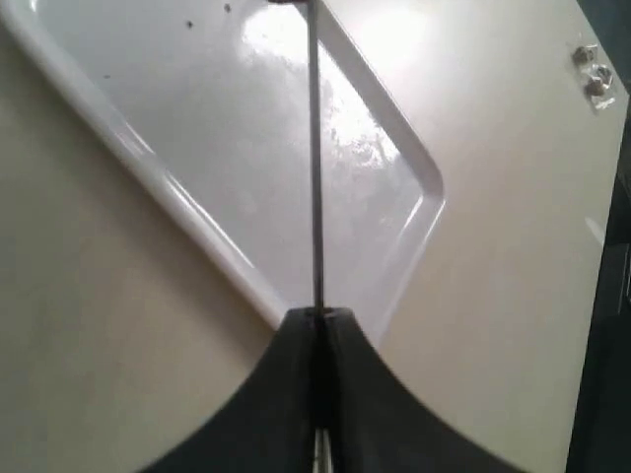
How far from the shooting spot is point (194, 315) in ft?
0.74

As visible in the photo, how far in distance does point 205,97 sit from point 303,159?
0.224 feet

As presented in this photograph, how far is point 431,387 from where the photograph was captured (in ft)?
1.03

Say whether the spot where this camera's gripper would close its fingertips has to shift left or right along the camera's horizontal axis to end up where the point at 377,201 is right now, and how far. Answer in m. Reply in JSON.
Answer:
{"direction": "right", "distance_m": 0.041}

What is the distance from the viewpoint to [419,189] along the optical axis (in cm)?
36.4

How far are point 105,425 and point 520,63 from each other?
54.4 centimetres

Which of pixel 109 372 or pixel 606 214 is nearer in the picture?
pixel 109 372

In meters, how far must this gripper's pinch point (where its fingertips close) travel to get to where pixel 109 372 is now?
0.12

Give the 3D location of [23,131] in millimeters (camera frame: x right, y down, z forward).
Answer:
(-119, -34, 201)

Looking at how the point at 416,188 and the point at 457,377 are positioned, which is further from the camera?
the point at 416,188

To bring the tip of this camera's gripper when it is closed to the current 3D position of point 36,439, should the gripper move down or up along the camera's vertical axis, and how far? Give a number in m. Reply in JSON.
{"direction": "down", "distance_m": 0.048}

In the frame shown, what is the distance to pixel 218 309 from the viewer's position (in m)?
0.23

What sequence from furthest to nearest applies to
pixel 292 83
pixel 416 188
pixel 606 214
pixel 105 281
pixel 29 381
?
pixel 606 214 → pixel 416 188 → pixel 292 83 → pixel 105 281 → pixel 29 381

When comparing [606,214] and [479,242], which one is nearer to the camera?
[479,242]

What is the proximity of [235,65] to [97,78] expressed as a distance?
8.1cm

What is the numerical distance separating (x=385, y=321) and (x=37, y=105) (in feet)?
0.71

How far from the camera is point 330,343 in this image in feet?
0.32

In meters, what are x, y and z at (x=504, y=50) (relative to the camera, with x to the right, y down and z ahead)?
(0.209, -0.180, 0.537)

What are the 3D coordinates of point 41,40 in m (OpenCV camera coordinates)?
(-0.116, -0.074, 0.210)

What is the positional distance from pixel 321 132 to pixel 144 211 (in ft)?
0.43

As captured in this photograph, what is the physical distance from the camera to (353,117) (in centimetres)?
33.7

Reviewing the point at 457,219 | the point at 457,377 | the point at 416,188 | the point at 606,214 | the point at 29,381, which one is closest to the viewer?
the point at 29,381

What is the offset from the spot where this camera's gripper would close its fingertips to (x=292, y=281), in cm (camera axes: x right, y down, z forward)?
(-1.3, 0.5, 14.5)

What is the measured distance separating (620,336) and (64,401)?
48.7 centimetres

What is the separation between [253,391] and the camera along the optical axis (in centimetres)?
8.0

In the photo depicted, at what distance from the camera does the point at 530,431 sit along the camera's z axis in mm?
370

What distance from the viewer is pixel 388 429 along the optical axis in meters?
0.07
